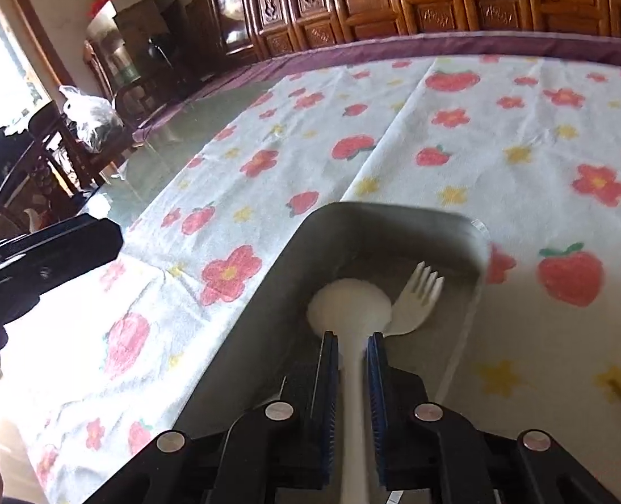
Please tell me the depth of the surface at (x=554, y=241) as seen from the camera. Use centimetres. No need to be exact. Roughly 21cm from the viewpoint.
Please tell me the depth of the steel tray @ (x=399, y=214) as seen from the camera. Use centimetres. No need to be exact. Roughly 21cm from the viewpoint.
Please tell me the depth of the white ladle @ (x=351, y=310) as seen from the camera. Use centimetres. No need to be exact. Roughly 22cm from the viewpoint.
Please tell me the depth of the white plastic fork @ (x=419, y=293) as seen from the camera. Use centimetres. No need to be exact. Roughly 21cm from the viewpoint.
